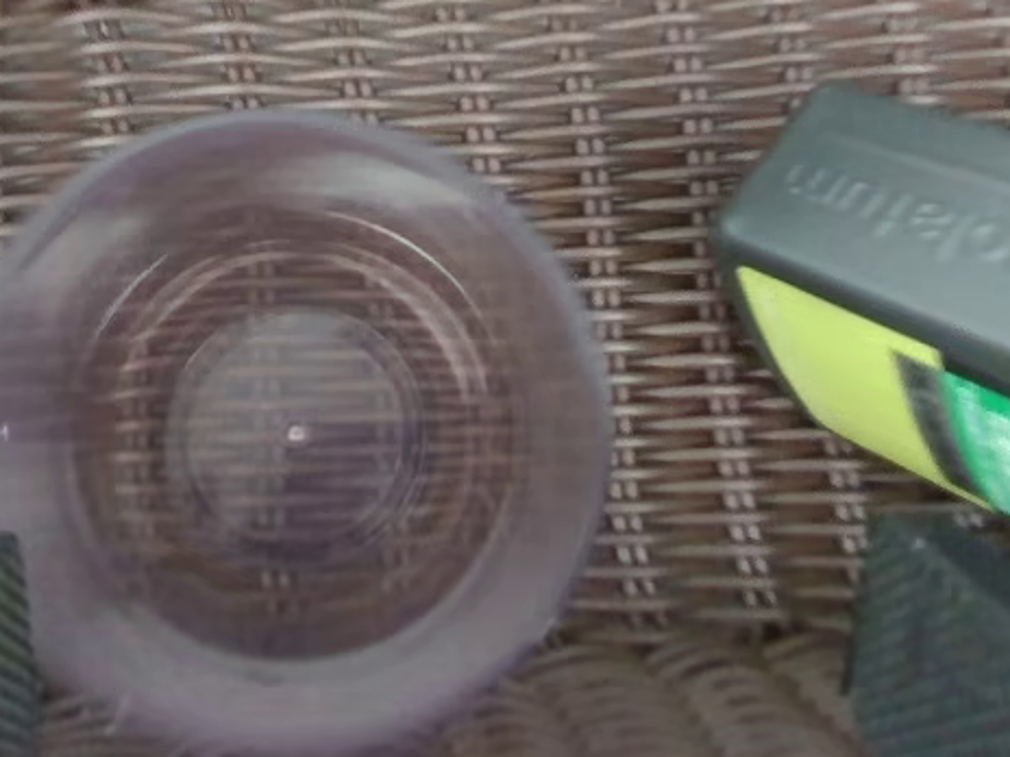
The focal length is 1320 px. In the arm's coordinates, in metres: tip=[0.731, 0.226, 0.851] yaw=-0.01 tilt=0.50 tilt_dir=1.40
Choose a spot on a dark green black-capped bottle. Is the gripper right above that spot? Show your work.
Dark green black-capped bottle: at (906, 314)
Where the gripper would land: (367, 469)
Gap right in the image: about 0.073 m
Gap up in the image: about 0.025 m
Image right, in the arm's axes = (cos(yaw), sin(yaw)) = (cos(-0.01), sin(-0.01)) = (1.000, -0.010)
Image up, in the arm's axes = (-sin(yaw), cos(yaw)) = (0.010, 1.000)
Move = gap right * image right + gap up * image up = 0.073 * (1.000, -0.010) + 0.025 * (0.010, 1.000) = (0.073, 0.024) m
Target = tip + move = (0.731, 0.226) + (0.073, 0.024) = (0.804, 0.250) m
Distance to move = sqrt(0.073^2 + 0.024^2) = 0.077 m
Lined up (within 0.02 m)? 0.077 >= 0.02, so no
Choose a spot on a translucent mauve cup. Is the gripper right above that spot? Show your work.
Translucent mauve cup: at (275, 423)
Where the gripper would land: (367, 469)
Gap right in the image: about -0.017 m
Gap up in the image: about 0.008 m
Image right, in the arm's axes = (cos(yaw), sin(yaw)) = (cos(-0.01), sin(-0.01)) = (1.000, -0.010)
Image up, in the arm's axes = (-sin(yaw), cos(yaw)) = (0.010, 1.000)
Move = gap right * image right + gap up * image up = -0.017 * (1.000, -0.010) + 0.008 * (0.010, 1.000) = (-0.017, 0.008) m
Target = tip + move = (0.731, 0.226) + (-0.017, 0.008) = (0.714, 0.234) m
Distance to move = sqrt((-0.017)^2 + 0.008^2) = 0.019 m
Lined up (within 0.02 m)? 0.019 < 0.02, so yes
